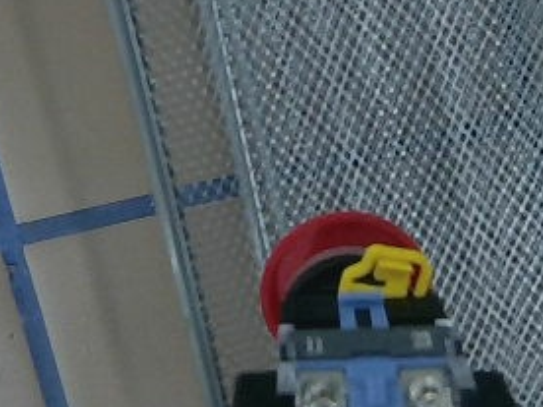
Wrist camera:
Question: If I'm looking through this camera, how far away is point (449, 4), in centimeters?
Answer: Around 38.0 cm.

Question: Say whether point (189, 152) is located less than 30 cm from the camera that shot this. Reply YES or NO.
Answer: NO

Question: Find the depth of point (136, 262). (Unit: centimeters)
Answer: 42.3 cm or so.

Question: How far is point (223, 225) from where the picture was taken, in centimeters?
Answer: 41.9 cm.

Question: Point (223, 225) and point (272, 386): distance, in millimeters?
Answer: That's roughly 265 mm.

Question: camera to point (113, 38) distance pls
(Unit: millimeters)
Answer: That's 392 mm.

